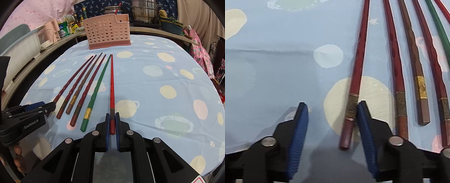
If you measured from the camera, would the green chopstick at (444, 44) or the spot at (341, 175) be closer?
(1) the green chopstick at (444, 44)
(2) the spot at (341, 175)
(2) the spot at (341, 175)
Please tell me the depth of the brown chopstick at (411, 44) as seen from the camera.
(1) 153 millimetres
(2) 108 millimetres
(1) 153 millimetres
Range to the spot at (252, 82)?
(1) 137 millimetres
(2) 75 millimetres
(1) 137 millimetres
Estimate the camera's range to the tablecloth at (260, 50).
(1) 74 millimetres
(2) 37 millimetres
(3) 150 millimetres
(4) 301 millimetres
(3) 150 millimetres
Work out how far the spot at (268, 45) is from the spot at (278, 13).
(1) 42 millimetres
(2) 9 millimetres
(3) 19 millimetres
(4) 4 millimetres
(1) 42 millimetres
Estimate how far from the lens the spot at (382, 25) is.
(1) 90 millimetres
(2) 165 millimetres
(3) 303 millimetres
(2) 165 millimetres
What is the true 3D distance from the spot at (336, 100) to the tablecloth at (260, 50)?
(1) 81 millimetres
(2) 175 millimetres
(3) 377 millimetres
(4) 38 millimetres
(1) 81 millimetres
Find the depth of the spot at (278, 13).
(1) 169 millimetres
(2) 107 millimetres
(1) 169 millimetres
